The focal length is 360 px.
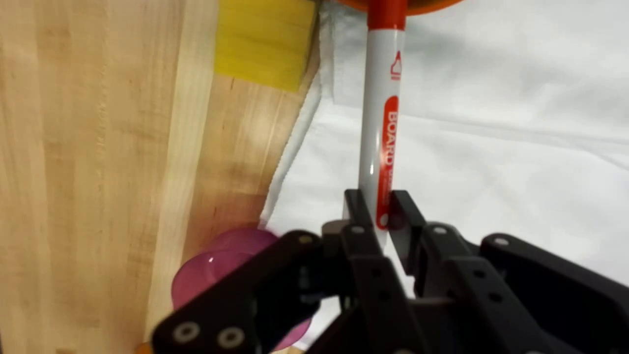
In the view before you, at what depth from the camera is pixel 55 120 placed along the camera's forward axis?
0.294 m

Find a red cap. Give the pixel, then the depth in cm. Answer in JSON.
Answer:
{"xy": [386, 14], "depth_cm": 14.5}

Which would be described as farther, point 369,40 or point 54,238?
point 54,238

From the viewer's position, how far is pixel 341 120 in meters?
0.262

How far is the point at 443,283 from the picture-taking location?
0.102 m

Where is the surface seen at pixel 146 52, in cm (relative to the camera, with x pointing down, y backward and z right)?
(-9.0, -25.9, -12.1)

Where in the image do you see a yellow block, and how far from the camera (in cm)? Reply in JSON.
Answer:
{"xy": [265, 41], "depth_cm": 20.0}

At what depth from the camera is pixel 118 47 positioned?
0.854ft

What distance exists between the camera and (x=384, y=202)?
0.158 meters

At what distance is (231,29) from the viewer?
0.651 feet

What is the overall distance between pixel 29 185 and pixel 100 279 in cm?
11.5

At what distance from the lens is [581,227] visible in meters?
0.285

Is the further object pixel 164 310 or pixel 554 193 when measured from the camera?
pixel 164 310

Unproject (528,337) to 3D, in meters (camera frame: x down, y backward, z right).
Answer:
(0.032, -0.073, 0.043)

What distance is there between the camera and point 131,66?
265 millimetres

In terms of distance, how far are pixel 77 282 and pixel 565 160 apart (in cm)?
46.3

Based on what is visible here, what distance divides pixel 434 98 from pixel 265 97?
0.390ft

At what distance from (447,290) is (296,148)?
19.4cm

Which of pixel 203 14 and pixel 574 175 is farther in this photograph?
pixel 574 175
